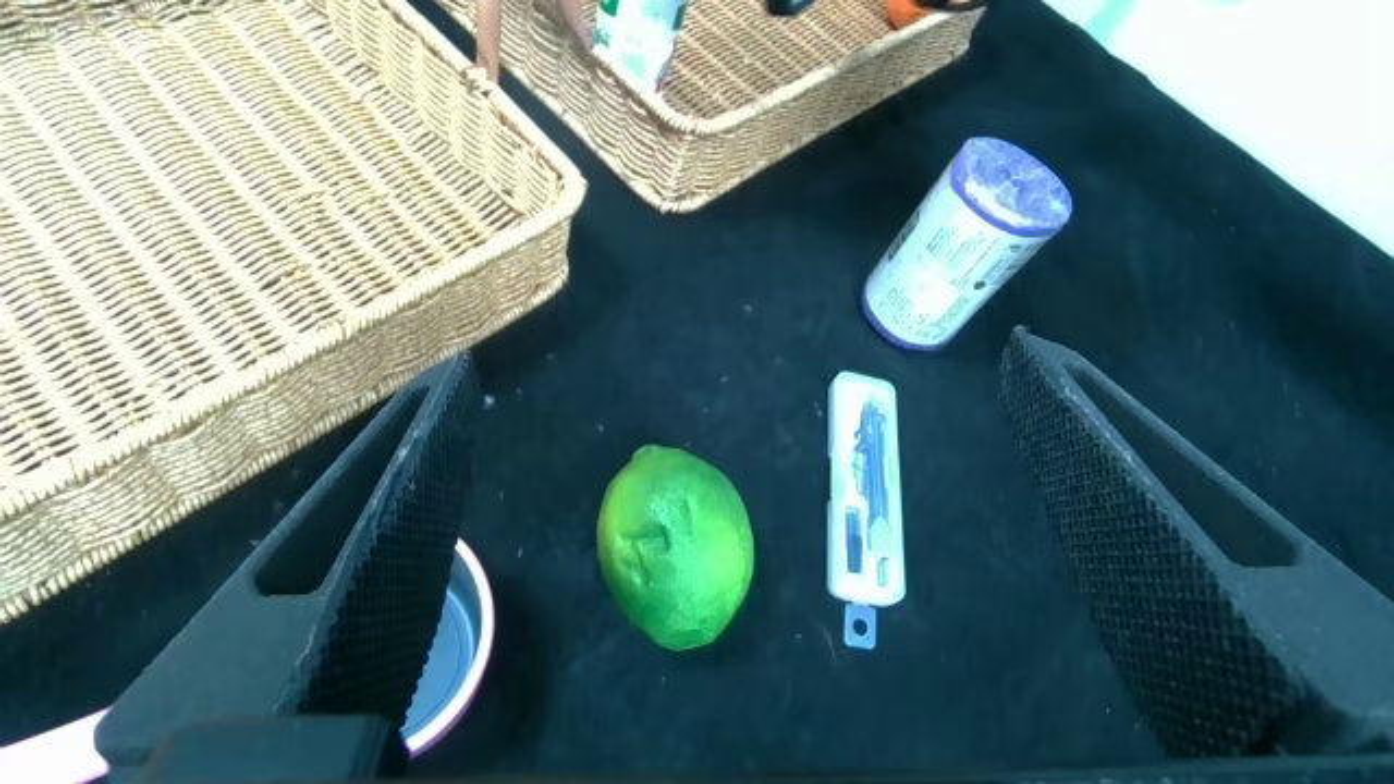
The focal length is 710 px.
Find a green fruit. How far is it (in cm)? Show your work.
Location: (676, 536)
Endpoints: (607, 489), (740, 601)
Size in the image = sqrt((740 - 607)**2 + (601 - 489)**2) = 174 px
Physical size ~ 7.0 cm
Distance = focal length * physical size / size in the image = 710 * 7.0 / 174 = 28.6 cm
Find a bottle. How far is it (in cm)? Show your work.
Location: (994, 210)
Endpoints: (874, 324), (1037, 161)
Size in the image = sqrt((1037 - 874)**2 + (324 - 161)**2) = 231 px
Physical size ~ 12.2 cm
Distance = focal length * physical size / size in the image = 710 * 12.2 / 231 = 37.5 cm
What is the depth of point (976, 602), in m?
0.358
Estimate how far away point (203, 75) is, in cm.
39.5
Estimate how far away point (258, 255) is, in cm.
34.8
